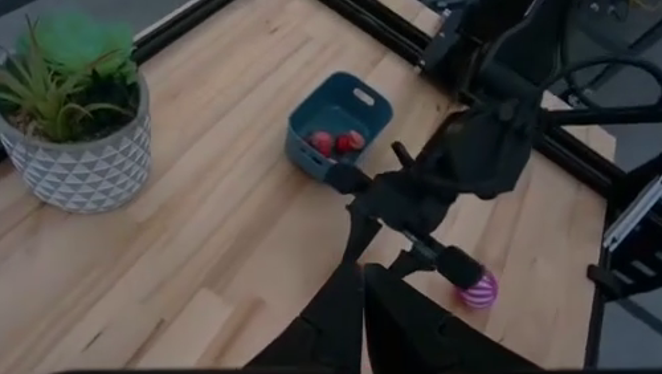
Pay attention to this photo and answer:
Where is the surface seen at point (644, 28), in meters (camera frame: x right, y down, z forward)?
(2.037, -1.027, 2.863)

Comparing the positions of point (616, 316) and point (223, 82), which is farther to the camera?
point (616, 316)

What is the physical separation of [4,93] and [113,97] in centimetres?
7.9

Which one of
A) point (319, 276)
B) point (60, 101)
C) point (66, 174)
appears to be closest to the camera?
point (60, 101)

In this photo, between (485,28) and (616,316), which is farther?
(616,316)

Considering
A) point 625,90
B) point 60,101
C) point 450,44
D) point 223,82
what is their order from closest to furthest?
point 60,101
point 223,82
point 450,44
point 625,90

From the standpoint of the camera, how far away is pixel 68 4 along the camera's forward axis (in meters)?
1.682

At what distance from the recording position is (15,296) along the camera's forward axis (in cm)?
38.9

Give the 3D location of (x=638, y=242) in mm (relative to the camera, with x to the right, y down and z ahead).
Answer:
(575, 103, 799)

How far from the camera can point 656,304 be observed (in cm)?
184.9

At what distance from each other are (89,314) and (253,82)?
0.377m

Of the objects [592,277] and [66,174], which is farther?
[592,277]

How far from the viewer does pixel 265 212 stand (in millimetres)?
528

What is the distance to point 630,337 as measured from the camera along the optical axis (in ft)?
5.590

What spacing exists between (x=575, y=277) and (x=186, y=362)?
0.577m

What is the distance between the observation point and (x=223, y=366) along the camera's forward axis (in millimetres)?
422

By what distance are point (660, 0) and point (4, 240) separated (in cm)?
392.4

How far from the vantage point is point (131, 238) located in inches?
17.94

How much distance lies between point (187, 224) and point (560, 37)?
1.387 ft

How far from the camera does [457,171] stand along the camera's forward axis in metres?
0.348

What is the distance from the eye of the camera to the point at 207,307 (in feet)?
1.464

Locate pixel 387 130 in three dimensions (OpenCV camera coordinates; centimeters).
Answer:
(8.7, -8.7, 67.6)

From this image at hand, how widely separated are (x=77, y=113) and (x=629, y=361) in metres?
2.021
